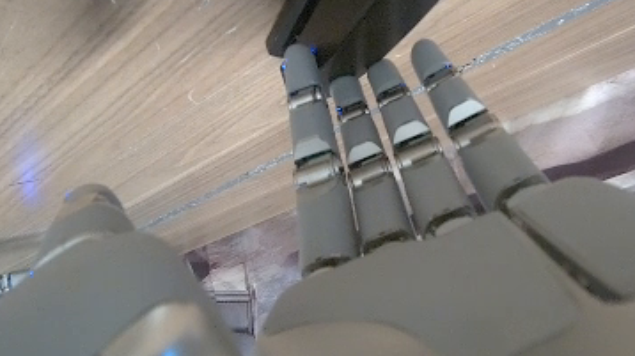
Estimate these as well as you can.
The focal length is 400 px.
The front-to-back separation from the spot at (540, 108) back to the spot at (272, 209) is 3.8 inches.
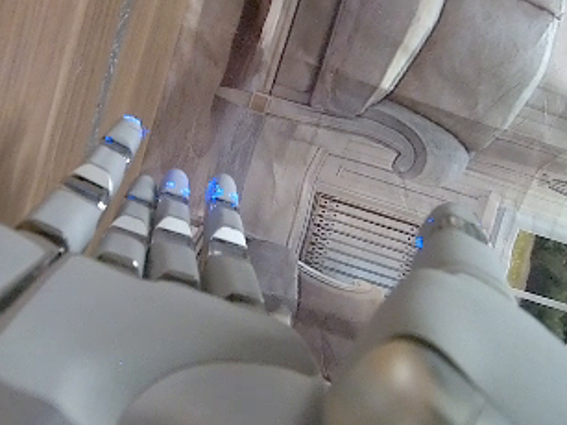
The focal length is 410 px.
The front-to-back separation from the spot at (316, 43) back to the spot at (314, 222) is 4.2 inches.
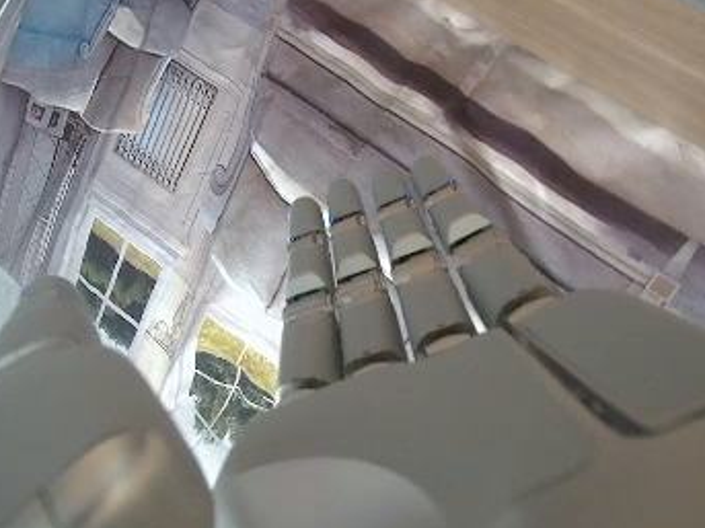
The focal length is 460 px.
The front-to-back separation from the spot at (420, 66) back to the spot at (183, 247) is 8.1 inches.
